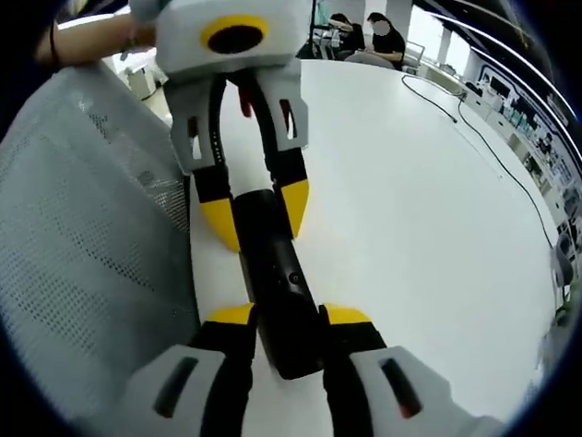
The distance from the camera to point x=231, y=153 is 0.22 meters.
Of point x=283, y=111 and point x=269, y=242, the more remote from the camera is point x=269, y=242.
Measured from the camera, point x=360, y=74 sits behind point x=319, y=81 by 0.08 meters.
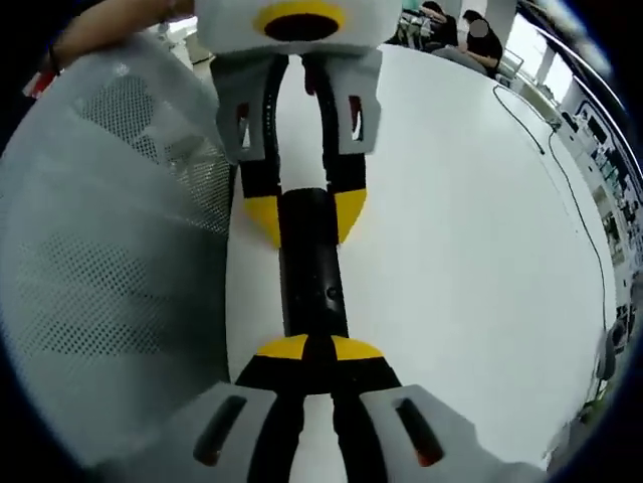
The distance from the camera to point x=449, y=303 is 0.14 meters.
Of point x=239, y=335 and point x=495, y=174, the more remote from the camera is point x=495, y=174.
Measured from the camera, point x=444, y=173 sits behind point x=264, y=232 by 0.03 meters.
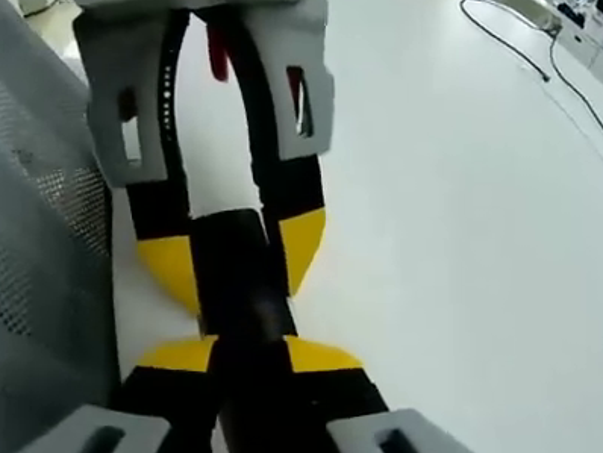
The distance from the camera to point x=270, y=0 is 0.09 meters.
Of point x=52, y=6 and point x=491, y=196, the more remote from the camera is point x=52, y=6.
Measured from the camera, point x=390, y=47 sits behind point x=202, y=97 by 0.09 meters.
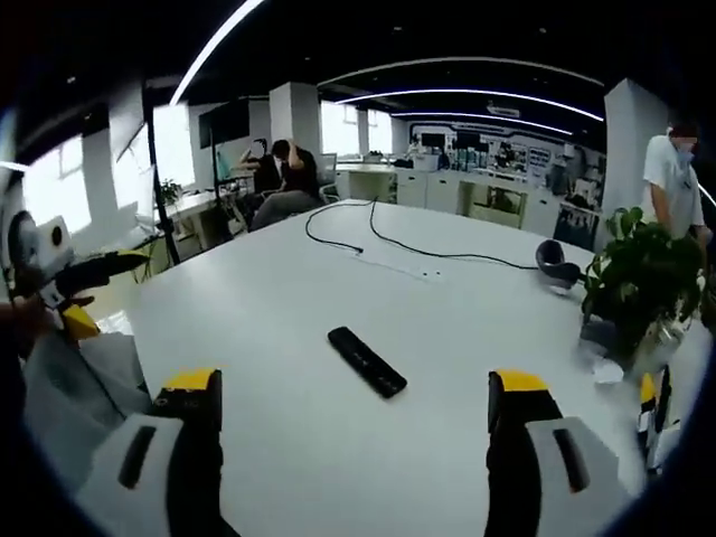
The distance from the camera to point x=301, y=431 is 0.23 meters.
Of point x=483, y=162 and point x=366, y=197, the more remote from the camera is point x=483, y=162.
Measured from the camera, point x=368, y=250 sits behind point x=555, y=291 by 0.24 meters.
